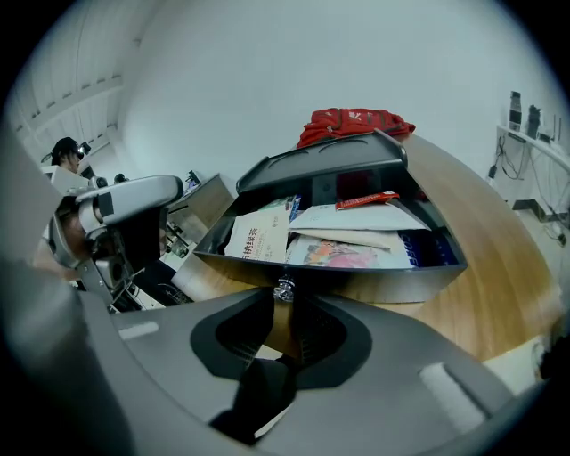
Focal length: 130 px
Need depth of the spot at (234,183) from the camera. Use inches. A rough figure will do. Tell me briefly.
The spot at (234,183) appears at a camera distance of 52 inches.
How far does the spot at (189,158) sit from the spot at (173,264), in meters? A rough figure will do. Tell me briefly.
Going straight from the spot at (173,264) to the spot at (189,158) covers 1.64 meters.
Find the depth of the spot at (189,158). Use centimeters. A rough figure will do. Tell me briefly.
In this image, the depth of the spot at (189,158) is roughly 124 centimeters.
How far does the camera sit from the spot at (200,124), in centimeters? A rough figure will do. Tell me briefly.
Looking through the camera, the spot at (200,124) is about 91 centimeters away.
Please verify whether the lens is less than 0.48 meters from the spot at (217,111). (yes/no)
No
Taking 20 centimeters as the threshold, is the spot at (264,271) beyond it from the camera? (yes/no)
No
